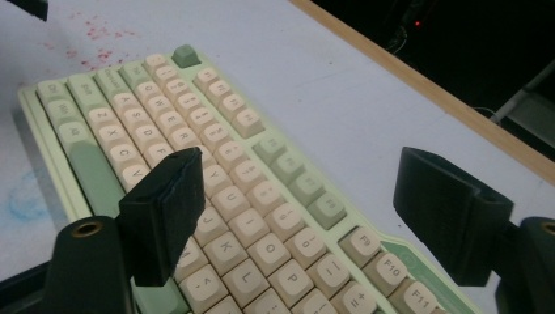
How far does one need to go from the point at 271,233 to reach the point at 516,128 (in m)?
1.595

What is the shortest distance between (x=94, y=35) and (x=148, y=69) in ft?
0.388

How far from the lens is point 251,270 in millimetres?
143

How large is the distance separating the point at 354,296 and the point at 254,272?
51 mm

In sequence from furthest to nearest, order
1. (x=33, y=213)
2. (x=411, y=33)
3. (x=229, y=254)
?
(x=411, y=33) > (x=33, y=213) > (x=229, y=254)

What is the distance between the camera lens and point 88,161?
166 millimetres

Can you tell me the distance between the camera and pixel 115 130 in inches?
7.20

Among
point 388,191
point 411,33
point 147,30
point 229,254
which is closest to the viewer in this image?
point 229,254

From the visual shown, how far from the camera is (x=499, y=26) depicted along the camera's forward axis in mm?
1300

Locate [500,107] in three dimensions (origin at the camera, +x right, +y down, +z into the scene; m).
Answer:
(1.054, -0.231, 1.329)

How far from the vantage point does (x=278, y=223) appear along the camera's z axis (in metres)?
0.161

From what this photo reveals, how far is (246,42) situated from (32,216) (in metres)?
0.282

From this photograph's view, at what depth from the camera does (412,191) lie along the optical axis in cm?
9.3

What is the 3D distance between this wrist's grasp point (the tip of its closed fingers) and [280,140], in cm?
8.7

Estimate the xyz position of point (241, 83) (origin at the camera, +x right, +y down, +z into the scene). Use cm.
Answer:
(-3.7, -7.8, 29.9)

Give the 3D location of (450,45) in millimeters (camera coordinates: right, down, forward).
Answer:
(927, -596, 1504)

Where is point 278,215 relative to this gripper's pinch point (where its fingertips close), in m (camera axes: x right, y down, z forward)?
(-0.008, 0.027, 0.051)

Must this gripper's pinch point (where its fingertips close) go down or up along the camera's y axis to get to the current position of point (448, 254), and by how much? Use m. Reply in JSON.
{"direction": "down", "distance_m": 0.020}

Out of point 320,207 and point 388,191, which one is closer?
point 320,207

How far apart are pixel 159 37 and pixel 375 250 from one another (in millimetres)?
311

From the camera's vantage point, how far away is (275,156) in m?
0.191

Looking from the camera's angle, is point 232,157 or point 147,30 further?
point 147,30

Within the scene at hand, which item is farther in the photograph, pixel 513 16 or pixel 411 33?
pixel 411 33

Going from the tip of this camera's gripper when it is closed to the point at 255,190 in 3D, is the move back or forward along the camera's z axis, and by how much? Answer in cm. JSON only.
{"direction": "forward", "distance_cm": 5.9}

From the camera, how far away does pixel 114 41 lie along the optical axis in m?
0.296

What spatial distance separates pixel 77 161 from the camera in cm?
16.5

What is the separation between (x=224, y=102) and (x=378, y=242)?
0.142m
